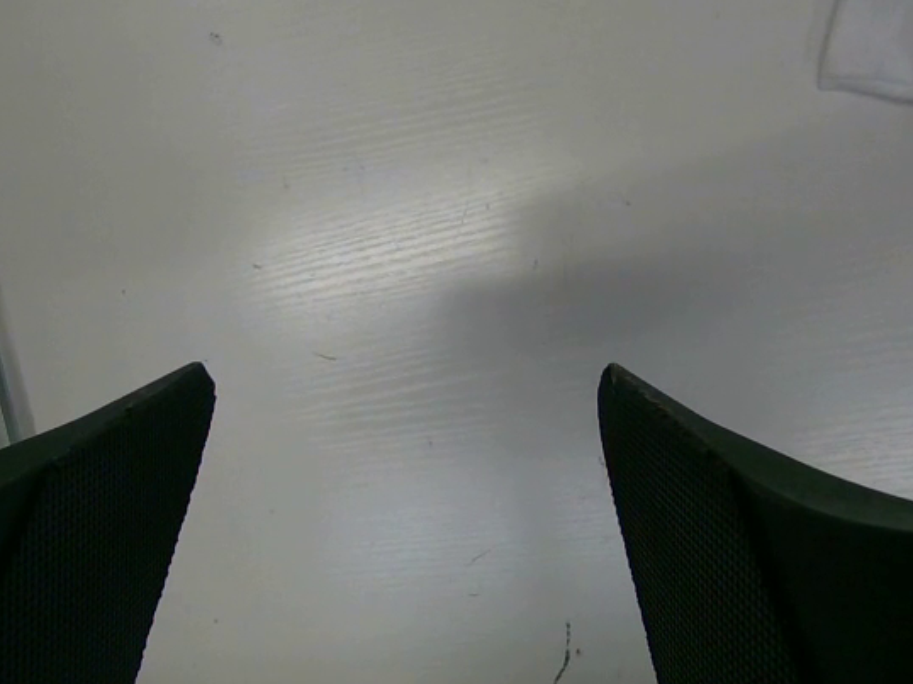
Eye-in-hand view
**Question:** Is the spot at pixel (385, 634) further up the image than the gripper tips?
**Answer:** No.

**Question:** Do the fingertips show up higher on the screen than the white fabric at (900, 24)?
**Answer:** No.

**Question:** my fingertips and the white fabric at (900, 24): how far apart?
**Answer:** 0.285 m, roughly.

